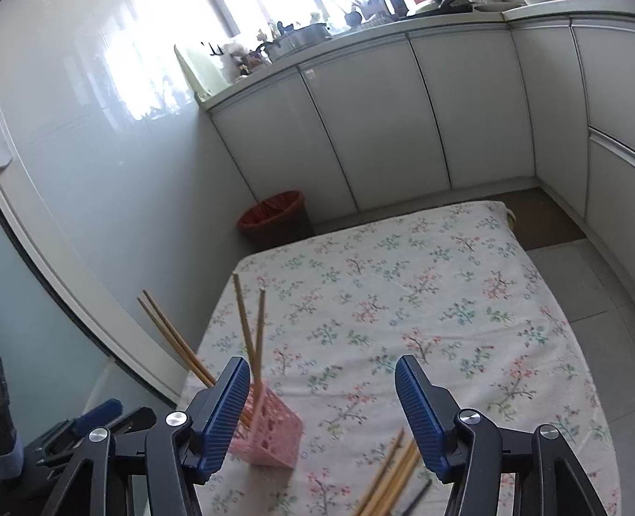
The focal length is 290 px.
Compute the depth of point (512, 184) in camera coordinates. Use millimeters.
981 millimeters
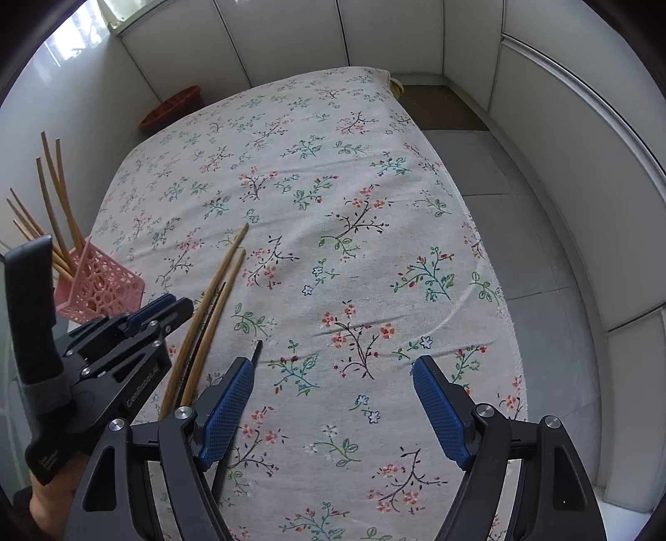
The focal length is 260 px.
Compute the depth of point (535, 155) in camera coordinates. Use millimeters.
448 millimeters
